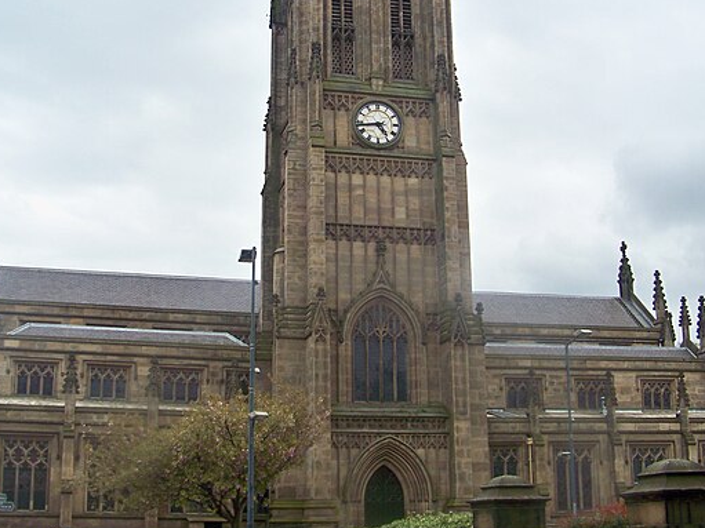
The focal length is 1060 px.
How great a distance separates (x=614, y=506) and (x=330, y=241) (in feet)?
93.3

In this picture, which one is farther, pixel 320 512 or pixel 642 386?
pixel 642 386

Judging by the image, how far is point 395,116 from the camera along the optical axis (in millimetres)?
53517

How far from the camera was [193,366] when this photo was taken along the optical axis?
187ft

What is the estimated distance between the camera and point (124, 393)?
56.0 m

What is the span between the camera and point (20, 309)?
6243 cm

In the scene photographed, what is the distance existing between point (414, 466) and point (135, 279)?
91.8ft

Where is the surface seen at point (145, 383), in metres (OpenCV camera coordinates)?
(-10.92, 6.32, 55.87)

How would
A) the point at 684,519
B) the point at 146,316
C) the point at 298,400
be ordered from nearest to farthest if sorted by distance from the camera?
the point at 684,519, the point at 298,400, the point at 146,316

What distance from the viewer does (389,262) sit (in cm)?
5150

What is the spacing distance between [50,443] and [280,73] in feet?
79.3

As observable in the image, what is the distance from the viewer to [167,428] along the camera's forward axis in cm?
4588

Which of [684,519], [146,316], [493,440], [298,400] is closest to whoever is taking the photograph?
[684,519]

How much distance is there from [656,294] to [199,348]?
110ft

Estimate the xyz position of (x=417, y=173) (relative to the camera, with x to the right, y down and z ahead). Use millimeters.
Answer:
(3243, -4561, 52879)

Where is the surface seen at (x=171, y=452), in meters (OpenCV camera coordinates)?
(-6.92, 7.23, 40.64)

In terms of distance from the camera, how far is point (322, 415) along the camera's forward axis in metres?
45.9

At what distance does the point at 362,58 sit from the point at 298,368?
16.8 metres

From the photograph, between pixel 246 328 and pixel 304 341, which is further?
pixel 246 328

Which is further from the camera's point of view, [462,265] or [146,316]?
[146,316]

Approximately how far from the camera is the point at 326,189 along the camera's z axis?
5130cm

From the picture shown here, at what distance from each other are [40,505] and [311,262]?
1694cm

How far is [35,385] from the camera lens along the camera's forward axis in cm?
5472
